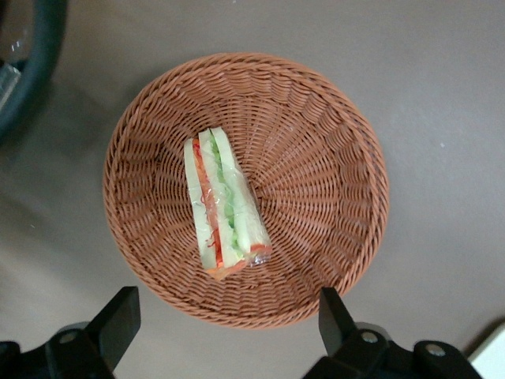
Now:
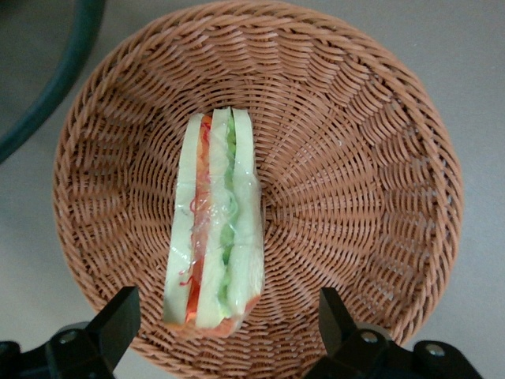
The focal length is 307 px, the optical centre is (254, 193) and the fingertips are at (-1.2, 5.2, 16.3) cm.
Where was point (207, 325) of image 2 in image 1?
[231, 265]
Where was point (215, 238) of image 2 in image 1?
[221, 213]
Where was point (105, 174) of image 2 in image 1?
[138, 200]
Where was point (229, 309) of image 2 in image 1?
[241, 251]
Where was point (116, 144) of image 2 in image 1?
[139, 177]
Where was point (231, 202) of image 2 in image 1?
[225, 189]
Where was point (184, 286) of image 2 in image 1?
[210, 247]
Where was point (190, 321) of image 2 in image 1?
[220, 267]
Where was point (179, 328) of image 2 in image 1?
[215, 271]
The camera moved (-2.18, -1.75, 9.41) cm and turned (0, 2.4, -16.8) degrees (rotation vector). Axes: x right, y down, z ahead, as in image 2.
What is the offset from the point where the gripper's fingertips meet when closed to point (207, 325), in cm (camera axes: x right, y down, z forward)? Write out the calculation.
In image 1: (231, 265)
Lens distortion: small
Without the rotation = (231, 265) rotated by (0, -2.4, 16.8) degrees = (198, 254)
Shift in y = 254 - 325 = -71 px
Pixels from centre = 254 - 193 = 61 px
Depth = (focal length * move down - pixels from centre * move ahead) / shift = (307 * (-1.75) - 61 * 9.41) / (-71) = (-537.25 - 574.01) / (-71) = -1111.26 / (-71) = 15.7 cm
Right of the camera = (x - centre x) * depth / focal length = (207 - 254) * 15.7 / 307 = -2.4 cm
Down from the camera = (y - centre y) * depth / focal length = (325 - 193) * 15.7 / 307 = 6.8 cm
Offset = (right, down, depth) - fingertips = (-2.4, 6.8, 15.7) - (-1.2, 5.2, 16.3) = (-1.2, 1.6, -0.6) cm
Is that point where the fingertips would close? maybe
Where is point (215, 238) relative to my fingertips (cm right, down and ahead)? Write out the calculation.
In image 1: (221, 213)
Lens distortion: small
Without the rotation = (221, 213) rotated by (0, -2.4, 16.8) degrees = (204, 201)
Shift in y = 201 - 238 = -37 px
Pixels from centre = 201 - 193 = 8 px
Depth = (focal length * move down - pixels from centre * move ahead) / shift = (307 * (-1.75) - 8 * 9.41) / (-37) = (-537.25 - 75.28) / (-37) = -612.53 / (-37) = 16.6 cm
Right of the camera = (x - centre x) * depth / focal length = (215 - 254) * 16.6 / 307 = -2.1 cm
Down from the camera = (y - centre y) * depth / focal length = (238 - 193) * 16.6 / 307 = 2.4 cm
Offset = (right, down, depth) - fingertips = (-2.1, 2.4, 16.6) - (-1.2, 5.2, 16.3) = (-0.9, -2.8, 0.3) cm
Is that point where the fingertips would close? no
